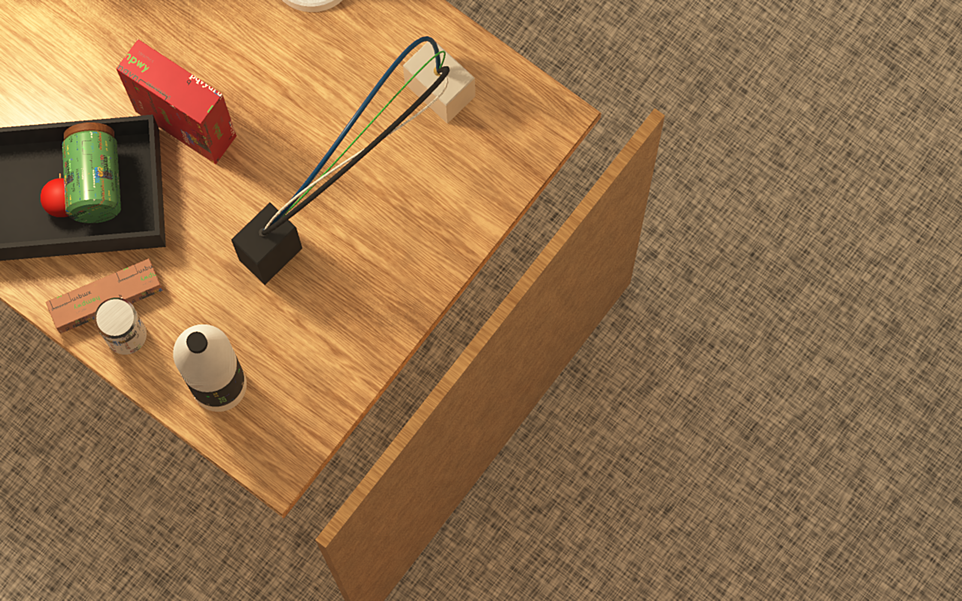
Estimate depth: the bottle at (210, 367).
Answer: 3.79 meters.
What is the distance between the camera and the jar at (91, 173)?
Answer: 3.99 meters.
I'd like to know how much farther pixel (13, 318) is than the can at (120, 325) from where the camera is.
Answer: 1.07 meters.
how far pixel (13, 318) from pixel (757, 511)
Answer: 1.50 meters.
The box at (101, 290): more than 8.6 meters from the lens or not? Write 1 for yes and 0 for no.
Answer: 0
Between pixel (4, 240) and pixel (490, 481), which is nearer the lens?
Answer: Pixel (4, 240).
